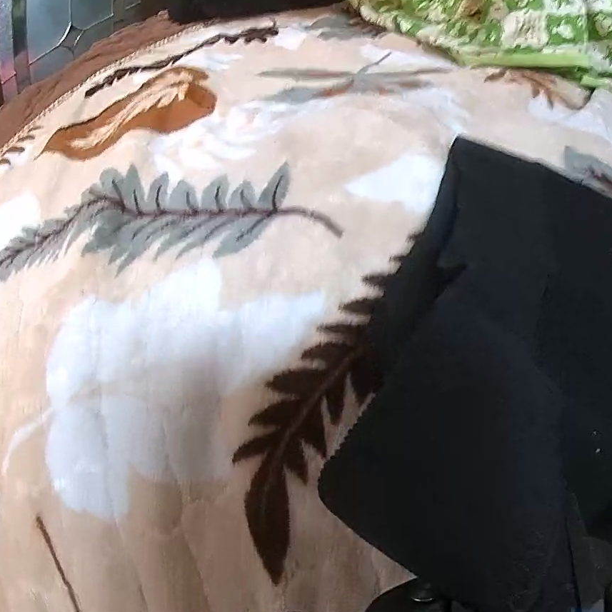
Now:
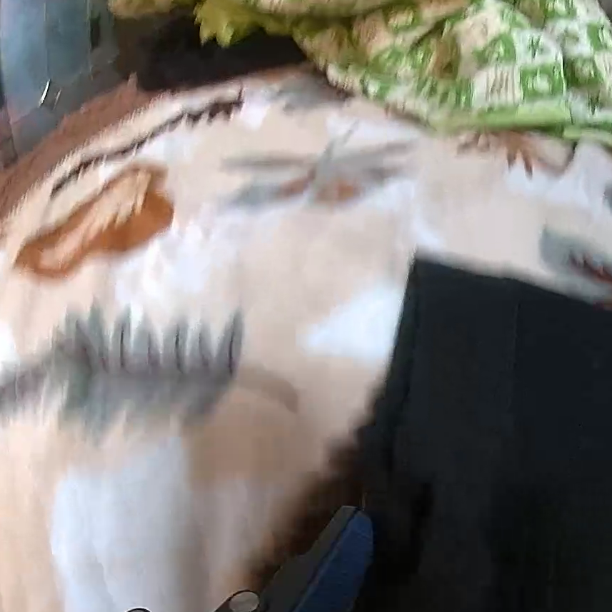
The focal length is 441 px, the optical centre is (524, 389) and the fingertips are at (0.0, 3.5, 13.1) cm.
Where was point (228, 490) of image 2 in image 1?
[259, 302]
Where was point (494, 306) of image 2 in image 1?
[530, 181]
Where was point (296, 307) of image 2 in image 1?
[344, 163]
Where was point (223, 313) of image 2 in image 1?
[268, 168]
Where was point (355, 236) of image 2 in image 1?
[401, 118]
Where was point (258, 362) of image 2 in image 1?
[302, 205]
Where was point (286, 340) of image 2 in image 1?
[333, 187]
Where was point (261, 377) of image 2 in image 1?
[303, 215]
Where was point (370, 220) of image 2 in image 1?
[413, 109]
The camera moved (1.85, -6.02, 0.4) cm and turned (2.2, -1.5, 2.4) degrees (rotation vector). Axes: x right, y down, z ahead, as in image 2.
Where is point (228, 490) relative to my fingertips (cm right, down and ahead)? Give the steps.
In image 1: (259, 302)
Lens distortion: too large to triangulate
Depth ≈ 13.8 cm
Right of the camera ≈ -11.3 cm
Down from the camera ≈ 3.9 cm
From the fingertips = (right, down, depth) − fingertips = (-11.3, 3.9, 13.8) − (0.0, 3.5, 13.1) = (-11.3, 0.4, 0.7) cm
Between the fingers? no
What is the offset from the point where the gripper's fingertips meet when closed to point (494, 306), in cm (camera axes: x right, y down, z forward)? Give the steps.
In image 1: (530, 181)
Lens distortion: too large to triangulate
Depth ≈ 22.4 cm
Right of the camera = (x − centre x) × depth / focal length = (494 − 524) × 22.4 / 441 = -1.5 cm
Down from the camera = (y − centre y) × depth / focal length = (306 − 389) × 22.4 / 441 = -4.2 cm
From the fingertips = (right, down, depth) − fingertips = (-1.5, -4.2, 22.4) − (0.0, 3.5, 13.1) = (-1.5, -7.7, 9.3) cm
Between the fingers? no
